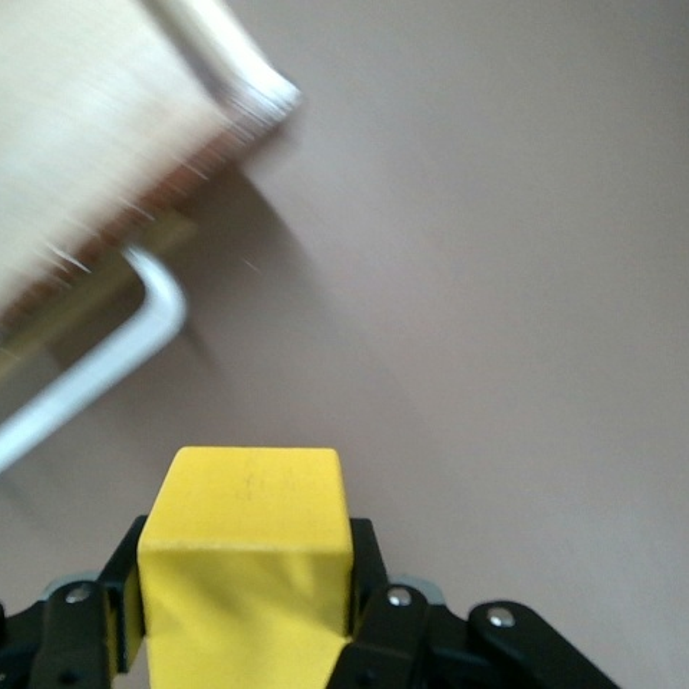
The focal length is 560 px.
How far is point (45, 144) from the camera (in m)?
0.246
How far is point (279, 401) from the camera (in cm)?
37.0
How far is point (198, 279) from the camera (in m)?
0.367
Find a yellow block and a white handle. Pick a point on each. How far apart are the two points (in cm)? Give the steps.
Yellow block: at (243, 551), depth ≈ 13.2 cm
White handle: at (148, 330), depth ≈ 23.0 cm
Offset across the image ≈ 7.3 cm
Depth offset = 23.0 - 13.2 = 9.8 cm
Straight-line distance = sqrt(offset across the image^2 + depth offset^2) = sqrt(7.3^2 + 9.8^2) = 12.2 cm
